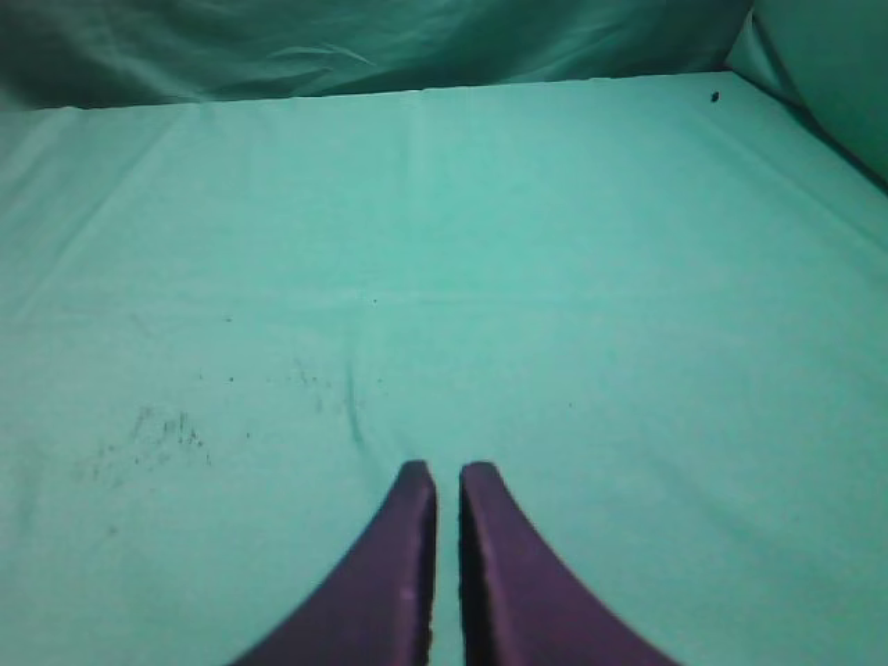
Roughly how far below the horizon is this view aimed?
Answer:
About 39°
